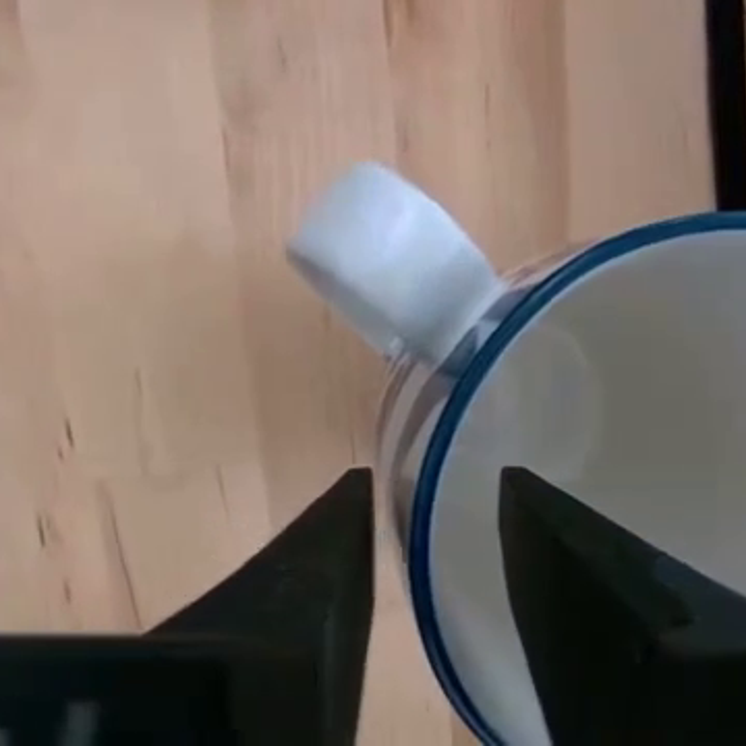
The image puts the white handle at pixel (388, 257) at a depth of 0.087 meters.
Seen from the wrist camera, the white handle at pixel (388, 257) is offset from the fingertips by 0.009 meters to the left.
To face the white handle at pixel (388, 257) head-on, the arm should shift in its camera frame up.
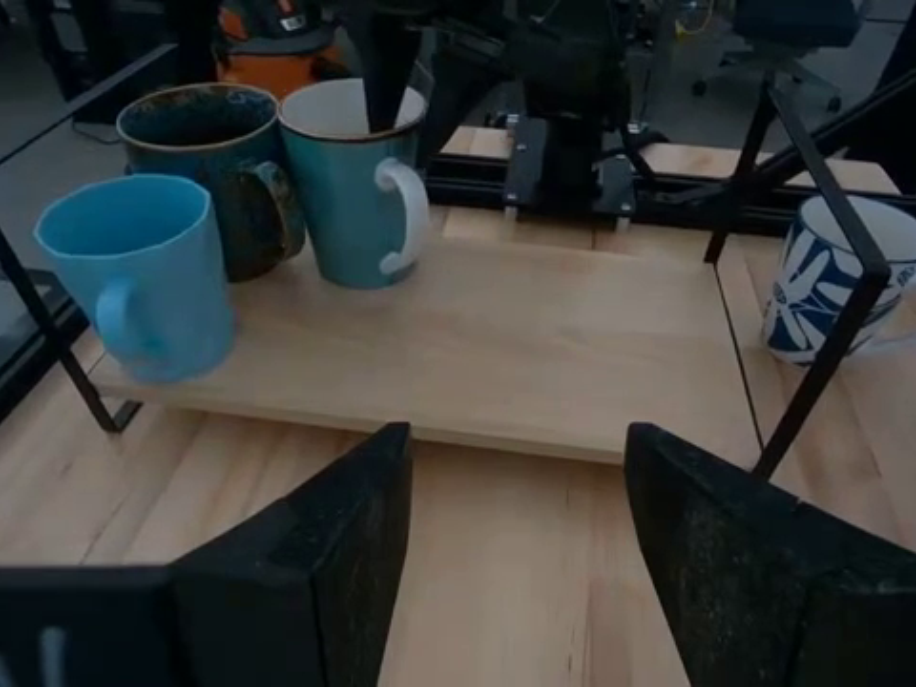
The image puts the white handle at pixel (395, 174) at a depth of 0.366 meters.
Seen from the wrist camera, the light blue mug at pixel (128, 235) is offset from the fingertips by 0.215 meters to the left.
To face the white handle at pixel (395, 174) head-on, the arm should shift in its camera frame up.
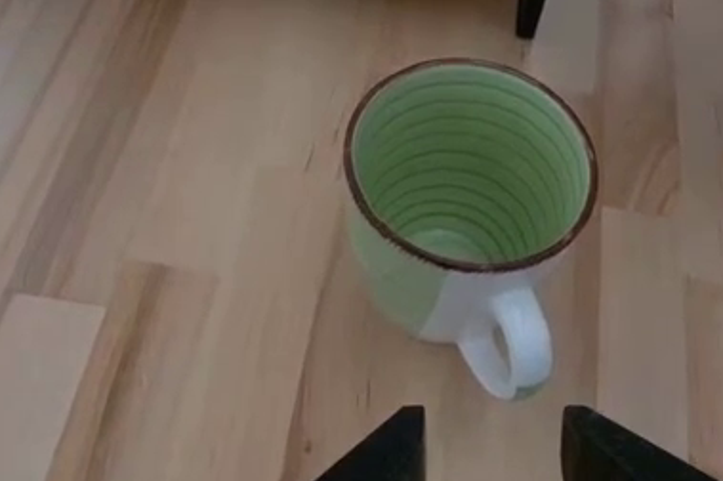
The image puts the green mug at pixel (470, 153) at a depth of 0.251 meters.
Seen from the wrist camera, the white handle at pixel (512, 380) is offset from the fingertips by 0.012 meters to the right.
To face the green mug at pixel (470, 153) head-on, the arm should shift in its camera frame up.
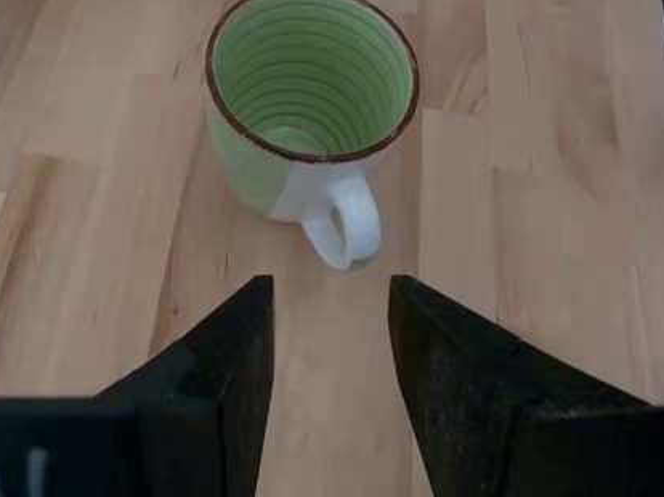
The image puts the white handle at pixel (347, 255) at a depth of 0.217 meters.
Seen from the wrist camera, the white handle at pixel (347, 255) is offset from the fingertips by 0.012 meters to the right.
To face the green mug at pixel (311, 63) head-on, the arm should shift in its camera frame up.
